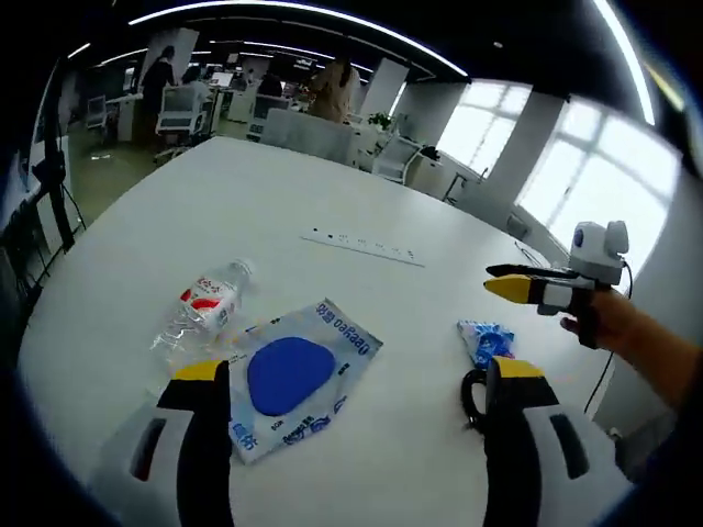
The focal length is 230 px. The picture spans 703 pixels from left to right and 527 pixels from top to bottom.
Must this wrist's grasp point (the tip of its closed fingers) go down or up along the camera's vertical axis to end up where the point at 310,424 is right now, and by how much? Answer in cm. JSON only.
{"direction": "down", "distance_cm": 11.5}

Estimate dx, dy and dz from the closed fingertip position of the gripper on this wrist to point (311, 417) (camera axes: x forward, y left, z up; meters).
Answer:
(0.071, 0.046, -0.111)

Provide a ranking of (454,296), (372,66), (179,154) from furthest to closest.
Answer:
(372,66)
(179,154)
(454,296)

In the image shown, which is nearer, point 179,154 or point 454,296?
point 454,296

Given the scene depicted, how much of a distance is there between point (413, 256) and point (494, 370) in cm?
46.7

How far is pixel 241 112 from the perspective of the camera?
3.717 meters

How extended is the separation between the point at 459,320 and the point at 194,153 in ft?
2.947

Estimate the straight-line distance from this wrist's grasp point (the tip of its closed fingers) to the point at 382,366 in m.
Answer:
0.186

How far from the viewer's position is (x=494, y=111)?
2.664 m

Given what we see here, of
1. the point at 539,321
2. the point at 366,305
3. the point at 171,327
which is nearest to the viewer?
the point at 171,327

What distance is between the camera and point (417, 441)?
20.8cm

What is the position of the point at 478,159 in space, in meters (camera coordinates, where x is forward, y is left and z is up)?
(3.067, -1.913, 1.616)

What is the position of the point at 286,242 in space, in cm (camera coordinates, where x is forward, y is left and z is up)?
(40.6, 13.1, 3.5)

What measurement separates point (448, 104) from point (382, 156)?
9.924 feet

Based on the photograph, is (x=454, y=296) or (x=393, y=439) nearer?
(x=393, y=439)

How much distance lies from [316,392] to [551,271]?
32.1cm

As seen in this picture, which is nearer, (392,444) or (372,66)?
(392,444)

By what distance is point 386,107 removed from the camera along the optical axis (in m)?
4.853

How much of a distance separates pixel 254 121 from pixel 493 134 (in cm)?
337.9

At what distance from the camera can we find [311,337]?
0.269 metres

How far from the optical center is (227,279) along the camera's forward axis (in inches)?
9.17

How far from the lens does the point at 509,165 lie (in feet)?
7.929

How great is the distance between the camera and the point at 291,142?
3.078 ft

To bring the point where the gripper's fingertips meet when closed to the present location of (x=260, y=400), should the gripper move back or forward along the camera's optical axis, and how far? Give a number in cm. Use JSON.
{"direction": "forward", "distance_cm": 6.0}

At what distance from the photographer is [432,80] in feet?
14.033

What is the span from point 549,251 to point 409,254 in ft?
7.506

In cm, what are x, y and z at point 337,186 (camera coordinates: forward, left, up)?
(71.6, 6.6, 24.2)
